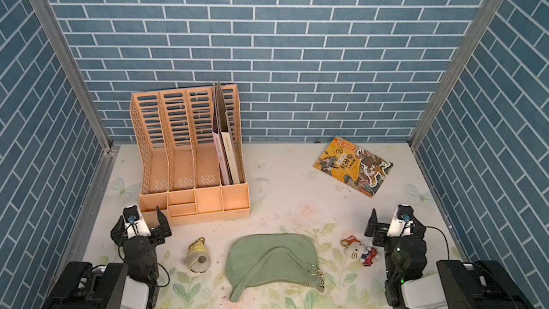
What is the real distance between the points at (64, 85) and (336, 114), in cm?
90.5
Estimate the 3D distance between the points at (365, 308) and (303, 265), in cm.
19.0
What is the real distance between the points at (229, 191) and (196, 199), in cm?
10.5
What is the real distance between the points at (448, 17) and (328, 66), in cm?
34.3
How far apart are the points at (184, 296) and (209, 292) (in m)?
0.065
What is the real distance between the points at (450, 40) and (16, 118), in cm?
120.3
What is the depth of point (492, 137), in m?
0.876
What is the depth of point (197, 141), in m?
1.175
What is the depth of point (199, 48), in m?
0.973
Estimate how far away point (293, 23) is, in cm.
91.7
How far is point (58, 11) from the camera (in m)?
0.886
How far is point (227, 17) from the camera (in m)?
0.901
